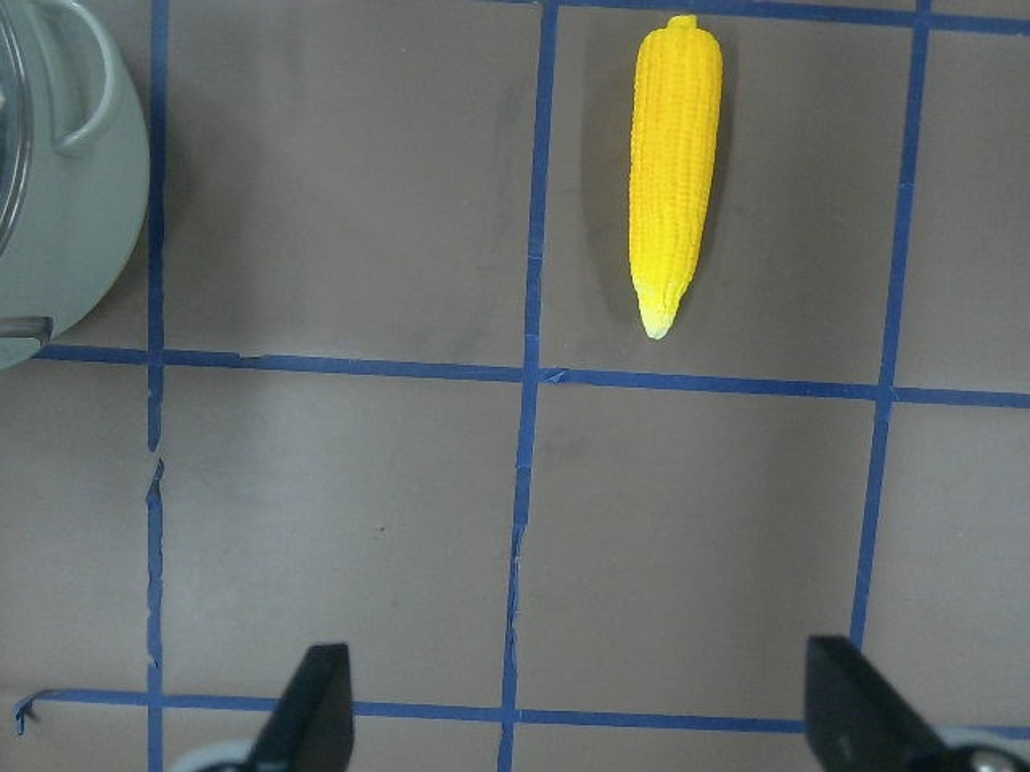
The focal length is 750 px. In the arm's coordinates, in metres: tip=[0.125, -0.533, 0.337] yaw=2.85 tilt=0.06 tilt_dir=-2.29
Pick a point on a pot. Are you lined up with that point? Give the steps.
Pot: at (73, 132)
Going straight down, the gripper lands at: (529, 449)
Gap right in the image ≈ -0.216 m
Gap up in the image ≈ 0.172 m
Image right, in the arm's axes = (cos(yaw), sin(yaw)) = (cos(2.85), sin(2.85)) = (-0.958, 0.287)
Image up, in the arm's axes = (-sin(yaw), cos(yaw)) = (-0.287, -0.958)
Move = gap right × image right + gap up × image up = -0.216 × (-0.958, 0.287) + 0.172 × (-0.287, -0.958) = (0.158, -0.227) m
New position = tip + move = (0.125, -0.533) + (0.158, -0.227) = (0.283, -0.760) m
Distance to move = √(0.158² + (-0.227)²) = 0.277 m
Lined up (within 0.02 m)? 0.277 ≥ 0.02, so no
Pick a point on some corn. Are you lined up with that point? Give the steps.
Corn: at (678, 87)
Going straight down, the gripper lands at: (529, 449)
Gap right in the image ≈ 0.088 m
Gap up in the image ≈ 0.215 m
Image right, in the arm's axes = (cos(yaw), sin(yaw)) = (cos(2.85), sin(2.85)) = (-0.958, 0.287)
Image up, in the arm's axes = (-sin(yaw), cos(yaw)) = (-0.287, -0.958)
Move = gap right × image right + gap up × image up = 0.088 × (-0.958, 0.287) + 0.215 × (-0.287, -0.958) = (-0.146, -0.181) m
New position = tip + move = (0.125, -0.533) + (-0.146, -0.181) = (-0.021, -0.714) m
Distance to move = √((-0.146)² + (-0.181)²) = 0.233 m
Lined up (within 0.02 m)? 0.233 ≥ 0.02, so no
